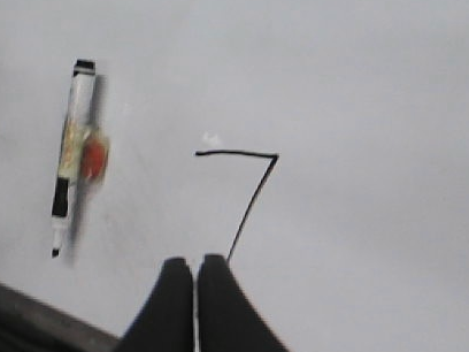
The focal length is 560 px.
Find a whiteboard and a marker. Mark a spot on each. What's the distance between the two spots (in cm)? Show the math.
Whiteboard: pixel (359, 31), depth ≈ 30.7 cm
Marker: pixel (76, 134), depth ≈ 38.5 cm
Offset across the image ≈ 17.8 cm
Depth offset = 38.5 - 30.7 = 7.8 cm
Total distance = √(offset across the image² + depth offset²) = √(17.8² + 7.8²) = 19.4 cm
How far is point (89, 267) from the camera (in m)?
0.41
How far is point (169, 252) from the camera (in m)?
0.37
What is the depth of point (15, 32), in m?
0.46
